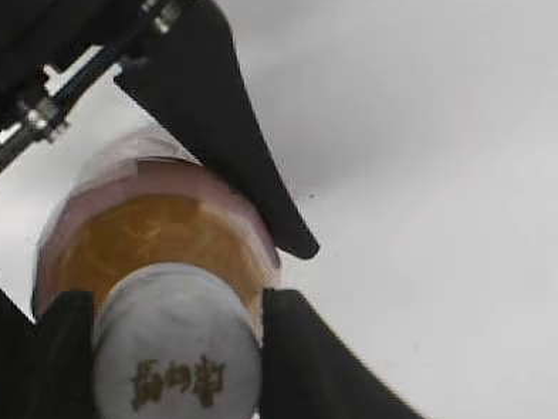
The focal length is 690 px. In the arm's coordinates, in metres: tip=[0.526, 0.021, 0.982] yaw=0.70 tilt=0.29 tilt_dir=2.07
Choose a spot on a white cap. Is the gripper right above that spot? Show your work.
White cap: pixel (176, 378)
Going straight down, the gripper lands at: (179, 343)
Error right in the image ≈ -0.002 m
Error up in the image ≈ -0.004 m
Image right, in the arm's axes = (cos(yaw), sin(yaw)) = (cos(0.70), sin(0.70)) = (0.765, 0.644)
Image up, in the arm's axes = (-sin(yaw), cos(yaw)) = (-0.644, 0.765)
Move = error right * image right + error up * image up = -0.002 * (0.765, 0.644) + (-0.004) * (-0.644, 0.765) = (0.001, -0.004) m
Target = tip + move = (0.526, 0.021) + (0.001, -0.004) = (0.527, 0.017) m
Distance to move = sqrt(0.001^2 + (-0.004)^2) = 0.004 m
Lined up (within 0.02 m)? 0.004 < 0.02, so yes
